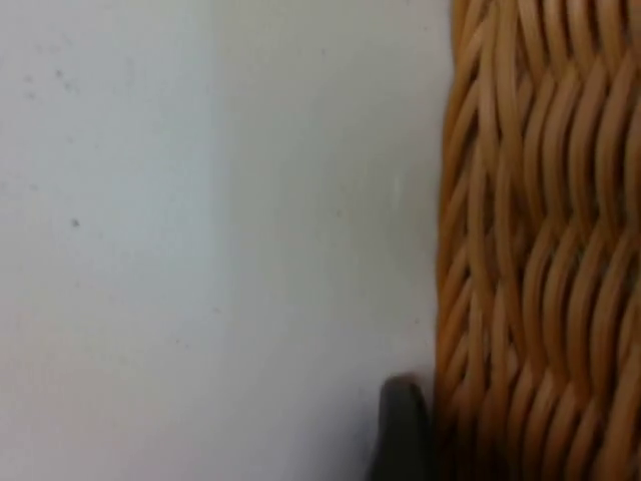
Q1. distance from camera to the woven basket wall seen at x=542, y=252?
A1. 11.9 centimeters

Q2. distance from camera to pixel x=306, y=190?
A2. 11.5 centimeters

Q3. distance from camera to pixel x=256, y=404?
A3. 12.2 centimeters

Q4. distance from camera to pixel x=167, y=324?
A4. 10.3 centimeters

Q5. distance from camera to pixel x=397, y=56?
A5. 12.9 centimeters

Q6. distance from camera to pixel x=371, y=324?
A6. 12.9 centimeters

